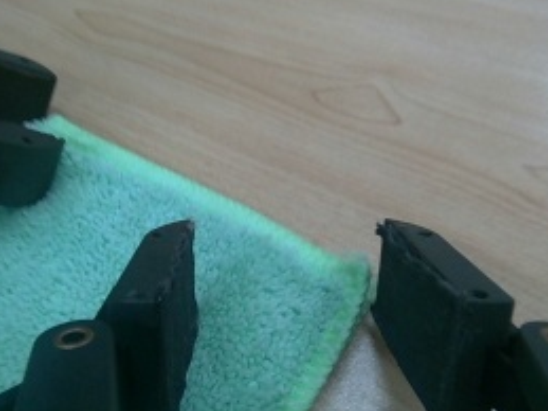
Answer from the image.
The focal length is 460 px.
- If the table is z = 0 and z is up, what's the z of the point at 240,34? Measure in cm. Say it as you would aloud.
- zero centimetres
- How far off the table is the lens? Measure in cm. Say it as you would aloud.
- eleven centimetres
